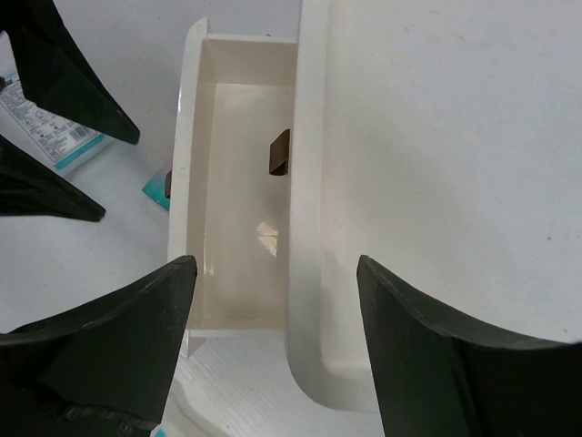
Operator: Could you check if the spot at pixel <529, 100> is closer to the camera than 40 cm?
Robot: yes
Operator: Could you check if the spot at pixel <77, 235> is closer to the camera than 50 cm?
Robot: yes
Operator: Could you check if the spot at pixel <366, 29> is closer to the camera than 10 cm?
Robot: no
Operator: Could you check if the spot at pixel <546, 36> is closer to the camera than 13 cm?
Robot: no
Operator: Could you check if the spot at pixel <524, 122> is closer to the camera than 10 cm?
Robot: no
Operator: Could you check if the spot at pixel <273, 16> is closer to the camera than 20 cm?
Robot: no
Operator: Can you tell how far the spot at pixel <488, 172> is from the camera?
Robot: That's 19.5 cm.
